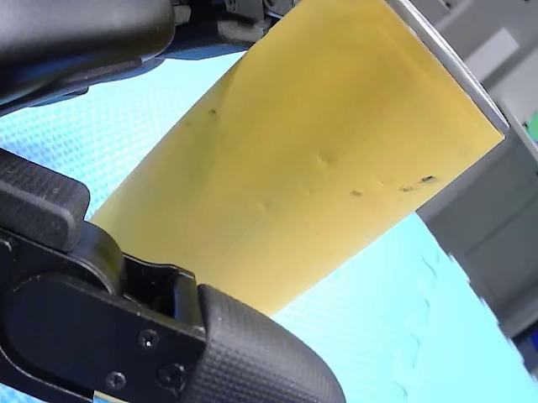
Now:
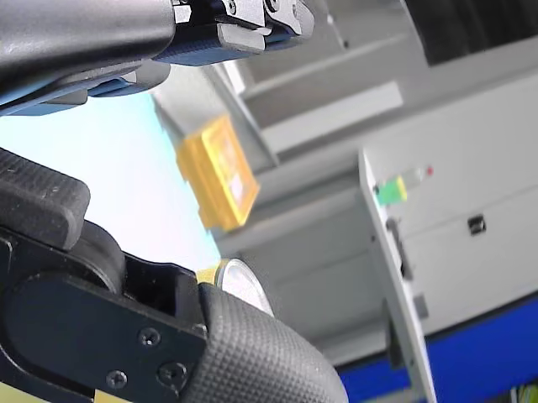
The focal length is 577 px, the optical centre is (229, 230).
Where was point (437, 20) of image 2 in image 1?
out of view
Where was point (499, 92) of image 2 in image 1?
out of view
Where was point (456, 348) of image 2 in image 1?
out of view
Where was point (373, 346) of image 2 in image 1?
out of view
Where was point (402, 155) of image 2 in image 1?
[536, 92]
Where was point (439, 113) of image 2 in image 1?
out of view
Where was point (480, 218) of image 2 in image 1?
out of view
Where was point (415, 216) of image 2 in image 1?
out of view
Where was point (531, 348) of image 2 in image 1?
out of view
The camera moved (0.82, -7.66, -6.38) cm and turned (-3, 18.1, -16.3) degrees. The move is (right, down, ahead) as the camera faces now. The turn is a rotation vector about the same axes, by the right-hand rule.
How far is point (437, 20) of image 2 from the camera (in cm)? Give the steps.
In image 1: out of view, so can't triangulate
Depth by eye: about 219.4 cm
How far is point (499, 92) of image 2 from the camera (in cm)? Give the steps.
In image 1: out of view, so can't triangulate
Depth by eye: about 216.5 cm
